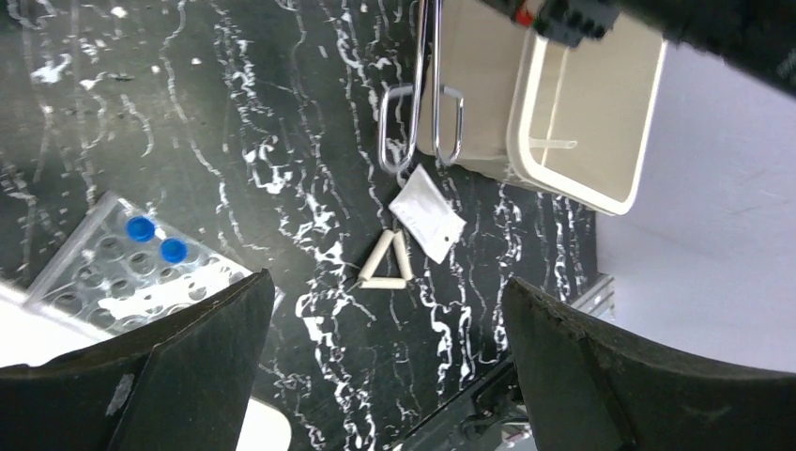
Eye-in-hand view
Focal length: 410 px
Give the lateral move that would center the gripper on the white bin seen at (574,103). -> Right: 21.4 cm.
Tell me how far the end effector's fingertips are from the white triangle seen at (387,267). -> 26.2 cm.
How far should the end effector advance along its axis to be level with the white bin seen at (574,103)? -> 32.7 cm.
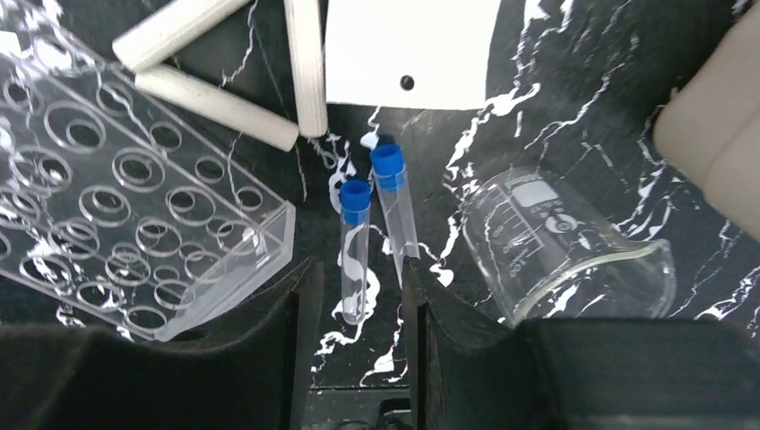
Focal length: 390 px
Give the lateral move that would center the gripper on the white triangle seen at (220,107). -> Left: 4.8 cm.
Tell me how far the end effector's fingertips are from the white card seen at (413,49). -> 8.0 cm.
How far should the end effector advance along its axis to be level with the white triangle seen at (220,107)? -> 3.5 cm.
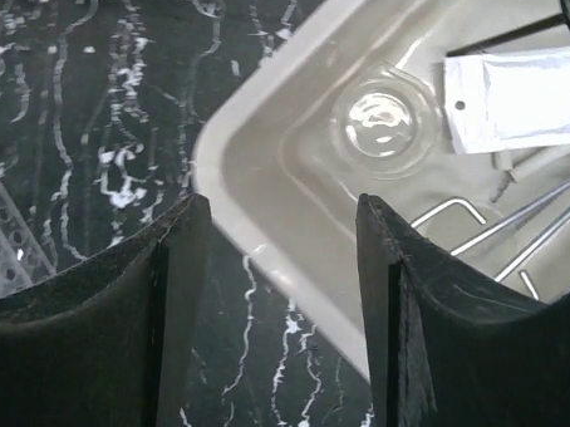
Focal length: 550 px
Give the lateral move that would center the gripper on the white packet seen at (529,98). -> Right: 14.2 cm.
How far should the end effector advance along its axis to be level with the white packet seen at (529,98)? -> 14.4 cm.
